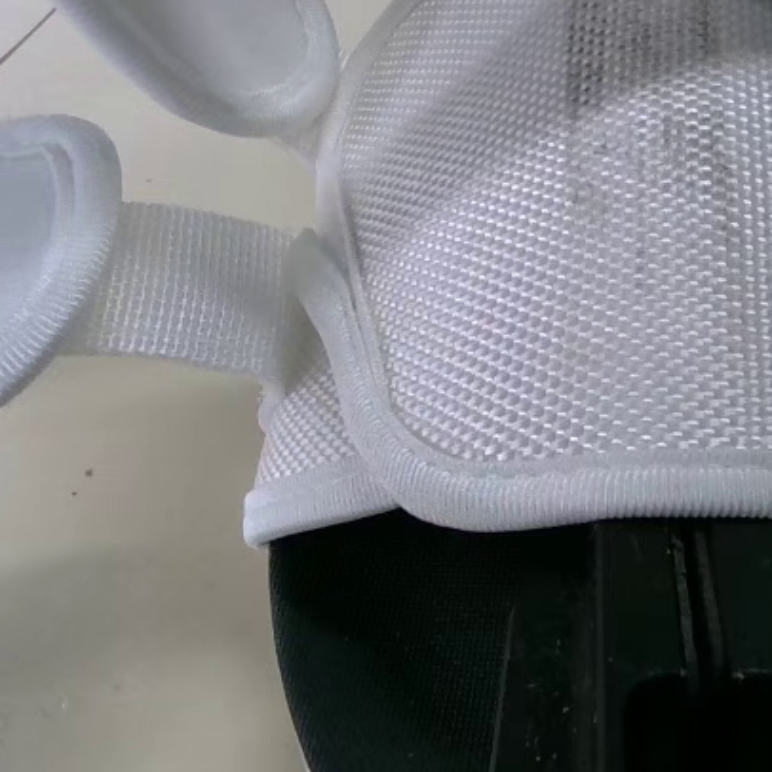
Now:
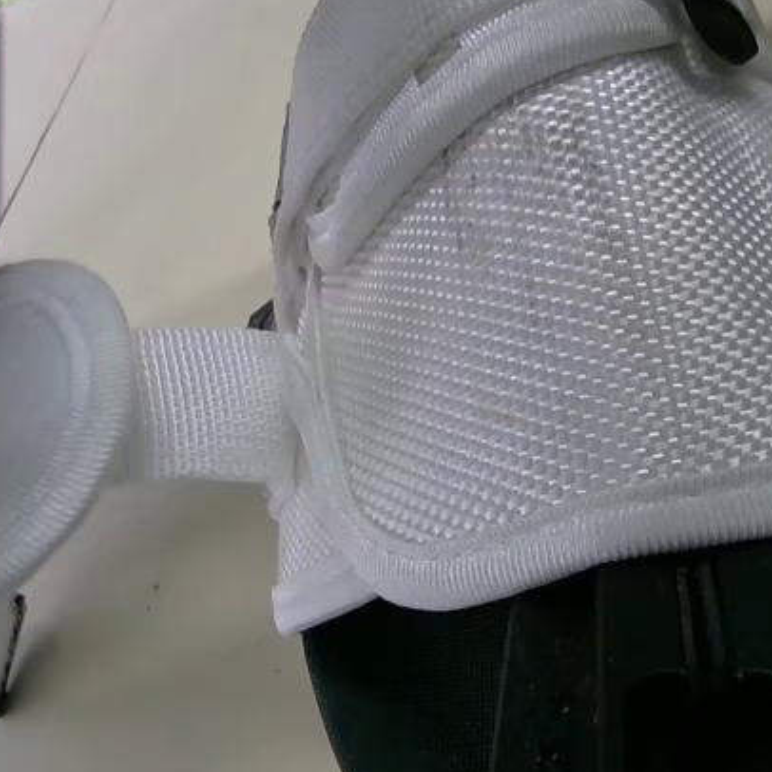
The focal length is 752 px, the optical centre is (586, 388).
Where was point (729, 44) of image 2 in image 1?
moved
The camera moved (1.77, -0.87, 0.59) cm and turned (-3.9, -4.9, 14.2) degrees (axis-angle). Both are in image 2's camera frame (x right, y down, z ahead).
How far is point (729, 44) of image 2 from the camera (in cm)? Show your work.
In image 1: it moved, so can't triangulate
Depth by eye: about 8.8 cm
